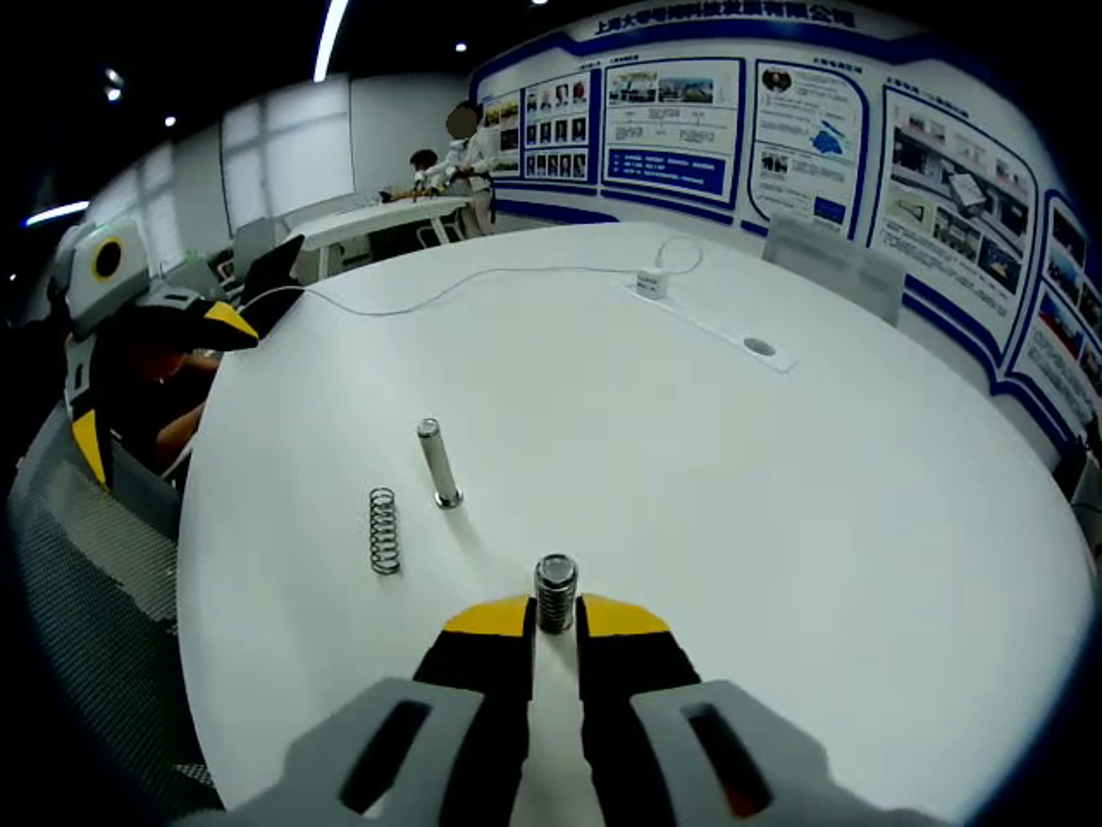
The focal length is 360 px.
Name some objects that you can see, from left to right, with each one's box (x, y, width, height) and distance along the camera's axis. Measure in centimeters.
black laptop: [239, 234, 66, 105], 39.5 cm
white table: [288, 196, 180, 83], 141.4 cm
metal spring: [368, 488, 31, 87], 18.8 cm
metal pin: [417, 419, 46, 89], 19.8 cm
white power adapter: [635, 267, 35, 33], 44.3 cm

